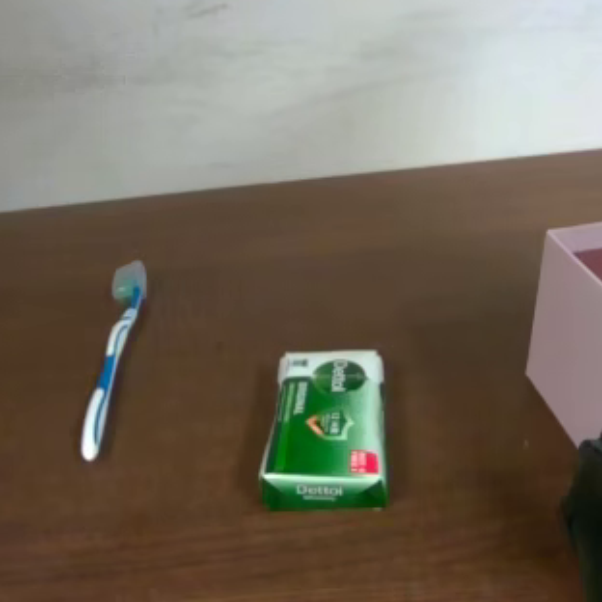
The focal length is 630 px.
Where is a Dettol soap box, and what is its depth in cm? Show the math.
Pixel: (323, 465)
Endpoints: (273, 432), (383, 428)
Span in pixels = √((383 − 273)² + (432 − 428)²) = 110 px
Physical span ≈ 5.2 cm
Distance from the camera = focal length × physical span ÷ span in pixels = 630 × 5.2 ÷ 110 = 29.8 cm
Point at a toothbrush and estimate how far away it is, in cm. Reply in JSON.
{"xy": [130, 284], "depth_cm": 46.3}
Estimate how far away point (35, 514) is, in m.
0.305
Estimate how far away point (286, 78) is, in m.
0.582
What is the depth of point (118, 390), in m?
0.379
